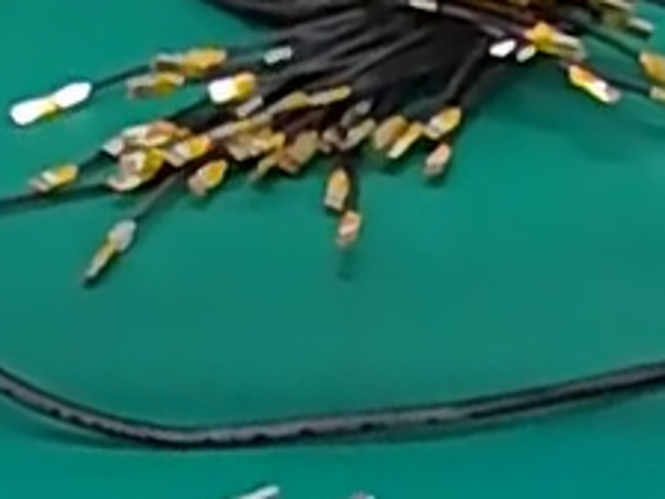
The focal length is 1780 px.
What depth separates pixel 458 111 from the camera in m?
0.77

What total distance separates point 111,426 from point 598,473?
157 mm

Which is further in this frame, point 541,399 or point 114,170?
point 114,170

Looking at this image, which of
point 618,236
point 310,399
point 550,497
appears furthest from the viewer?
point 618,236

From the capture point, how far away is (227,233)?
70.3 centimetres

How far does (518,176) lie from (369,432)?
0.19m

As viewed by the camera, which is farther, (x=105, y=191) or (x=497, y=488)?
(x=105, y=191)

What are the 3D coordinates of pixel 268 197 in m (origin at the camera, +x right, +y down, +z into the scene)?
(-0.026, -0.021, 0.725)

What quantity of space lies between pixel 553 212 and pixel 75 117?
0.730ft

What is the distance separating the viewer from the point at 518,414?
585 mm

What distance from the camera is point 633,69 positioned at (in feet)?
2.49

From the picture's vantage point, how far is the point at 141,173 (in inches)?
28.73

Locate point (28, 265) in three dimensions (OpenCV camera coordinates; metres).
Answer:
(-0.117, 0.006, 0.685)

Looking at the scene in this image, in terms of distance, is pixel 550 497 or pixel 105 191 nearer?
pixel 550 497

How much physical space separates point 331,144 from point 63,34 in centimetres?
32.2

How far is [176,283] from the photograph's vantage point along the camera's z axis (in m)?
0.68

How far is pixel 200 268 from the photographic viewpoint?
0.68 metres

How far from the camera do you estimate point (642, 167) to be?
739 mm

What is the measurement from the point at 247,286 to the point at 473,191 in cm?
11.1

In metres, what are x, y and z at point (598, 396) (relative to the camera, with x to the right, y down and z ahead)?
(0.089, 0.049, 0.593)

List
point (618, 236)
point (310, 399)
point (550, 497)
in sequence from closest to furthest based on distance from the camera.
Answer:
point (550, 497), point (310, 399), point (618, 236)

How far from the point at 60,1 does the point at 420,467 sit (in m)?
0.54

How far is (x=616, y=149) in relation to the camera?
2.444ft
